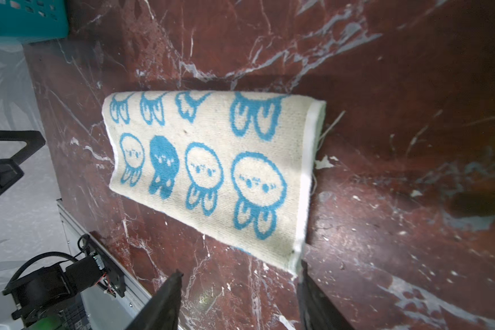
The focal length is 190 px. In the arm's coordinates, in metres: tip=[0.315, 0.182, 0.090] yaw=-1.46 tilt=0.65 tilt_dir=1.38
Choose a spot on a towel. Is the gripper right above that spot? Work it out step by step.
Towel: pixel (214, 153)
Where the gripper would land: (283, 223)
Error right in the picture: about -0.065 m
Error up in the picture: about 0.042 m
Picture right, in the arm's axes = (cos(yaw), sin(yaw)) = (cos(-1.46), sin(-1.46)) = (0.111, -0.994)
Picture up, in the arm's axes = (-sin(yaw), cos(yaw)) = (0.994, 0.111)
Move = error right * picture right + error up * picture up = -0.065 * (0.111, -0.994) + 0.042 * (0.994, 0.111) = (0.035, 0.069) m
Target = tip + move = (0.315, 0.182) + (0.035, 0.069) = (0.350, 0.251) m
Length of the move = sqrt(0.035^2 + 0.069^2) = 0.077 m
Lined up (within 0.02 m)? 0.077 >= 0.02, so no
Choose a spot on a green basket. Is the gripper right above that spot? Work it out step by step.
Green basket: pixel (32, 24)
Where the gripper would land: (283, 223)
Error right in the picture: about -0.352 m
Error up in the picture: about 0.181 m
Picture right, in the arm's axes = (cos(yaw), sin(yaw)) = (cos(-1.46), sin(-1.46)) = (0.111, -0.994)
Picture up, in the arm's axes = (-sin(yaw), cos(yaw)) = (0.994, 0.111)
Move = error right * picture right + error up * picture up = -0.352 * (0.111, -0.994) + 0.181 * (0.994, 0.111) = (0.141, 0.370) m
Target = tip + move = (0.315, 0.182) + (0.141, 0.370) = (0.456, 0.552) m
Length of the move = sqrt(0.141^2 + 0.370^2) = 0.396 m
Lined up (within 0.02 m)? 0.396 >= 0.02, so no
